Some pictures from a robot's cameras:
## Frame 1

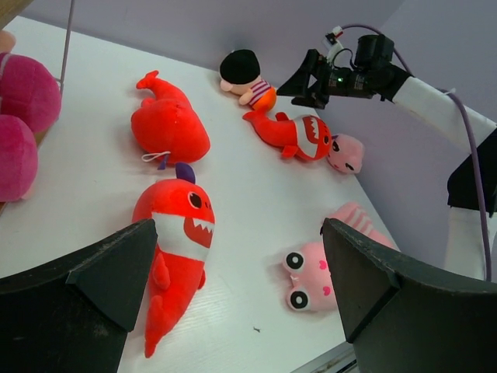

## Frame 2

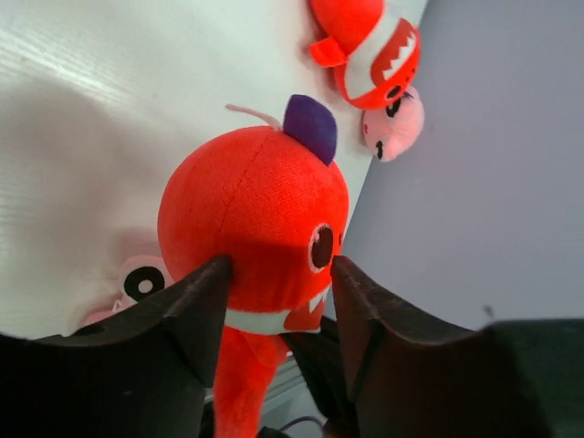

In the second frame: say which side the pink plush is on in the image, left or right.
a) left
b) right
b
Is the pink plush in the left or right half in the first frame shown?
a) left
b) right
a
